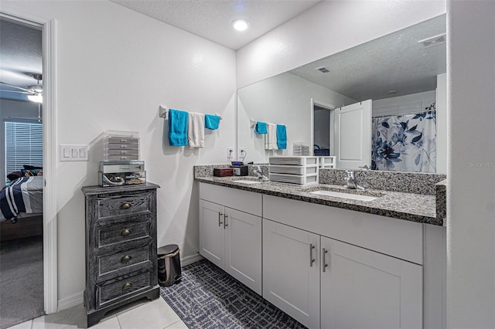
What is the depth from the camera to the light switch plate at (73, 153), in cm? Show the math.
Edge pixels: (59, 152), (88, 152)
Real size parallel to the image plane ≈ 22.0 cm
Size in the image = 88 − 59 = 29 px
Focal length ≈ 230 px
Distance = focal length × real size / size in the image = 230 × 22.0 / 29 = 174.5 cm
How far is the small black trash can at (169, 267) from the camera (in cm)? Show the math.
Edge pixels: (168, 244), (169, 286)
Real size parallel to the image plane ≈ 36.9 cm
Size in the image = √((169 − 168)² + (286 − 244)²) = 42 px
Distance = focal length × real size / size in the image = 230 × 36.9 / 42 = 202.1 cm
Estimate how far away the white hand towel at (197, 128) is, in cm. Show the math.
Edge pixels: (196, 112), (196, 148)
Real size parallel to the image plane ≈ 37.4 cm
Size in the image = 148 − 112 = 36 px
Distance = focal length × real size / size in the image = 230 × 37.4 / 36 = 238.9 cm
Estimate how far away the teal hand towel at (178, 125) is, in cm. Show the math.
Edge pixels: (178, 109), (177, 146)
Real size parallel to the image plane ≈ 36.2 cm
Size in the image = √((178 − 177)² + (146 − 109)²) = 37 px
Distance = focal length × real size / size in the image = 230 × 36.2 / 37 = 225.0 cm
